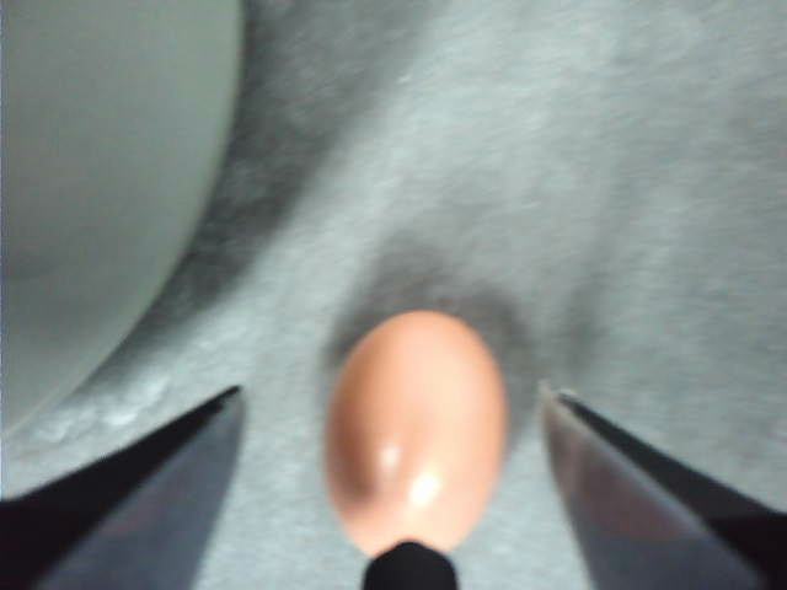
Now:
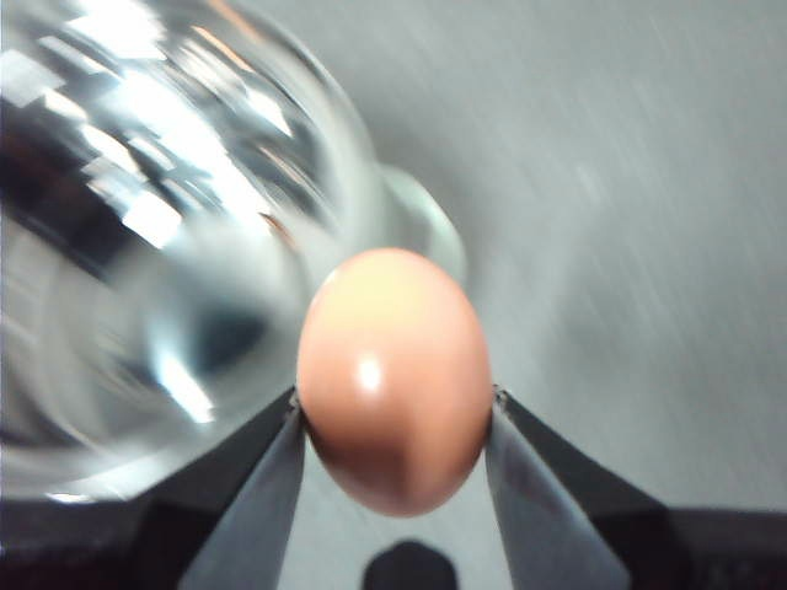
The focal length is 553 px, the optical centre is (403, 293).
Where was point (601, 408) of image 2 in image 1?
[692, 237]
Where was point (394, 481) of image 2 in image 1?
moved
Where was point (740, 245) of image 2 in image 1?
out of view
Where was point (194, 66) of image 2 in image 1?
out of view
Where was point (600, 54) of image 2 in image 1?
out of view
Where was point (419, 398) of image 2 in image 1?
moved
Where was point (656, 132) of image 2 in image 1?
out of view
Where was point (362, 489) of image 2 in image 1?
moved
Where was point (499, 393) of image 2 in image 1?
on the gripper
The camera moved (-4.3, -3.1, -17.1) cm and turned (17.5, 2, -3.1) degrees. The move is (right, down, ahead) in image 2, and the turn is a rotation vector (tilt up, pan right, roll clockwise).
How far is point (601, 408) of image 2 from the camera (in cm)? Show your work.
Same point in image 1: (692, 237)
Lens distortion: small
Without the rotation = (692, 237) rotated by (-17.5, -2, 3.1) degrees = (671, 423)
Shift in x = 671 - 601 = 70 px
Pixels from centre = 671 - 403 = 268 px
Depth = (focal length · move right - pixels from centre · move ahead) / shift = (553 · (-4.3) - 268 · (-17.1)) / 70 = (-2377.9 - (-4582.8)) / 70 = 2204.9 / 70 = 31.5 cm
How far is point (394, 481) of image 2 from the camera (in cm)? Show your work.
Same point in image 1: it moved, so can't triangulate
Estimated depth ≈ 10.6 cm
